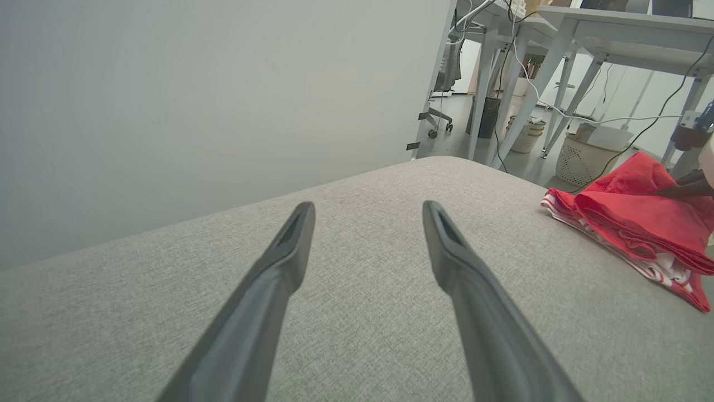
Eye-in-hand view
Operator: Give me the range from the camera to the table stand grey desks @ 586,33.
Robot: The z-distance from the camera to the table stand grey desks @ 586,33 is 31.7 inches.
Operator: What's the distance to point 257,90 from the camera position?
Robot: The estimated depth of point 257,90 from the camera is 18.3 inches.
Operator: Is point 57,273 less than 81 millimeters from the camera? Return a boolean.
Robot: False
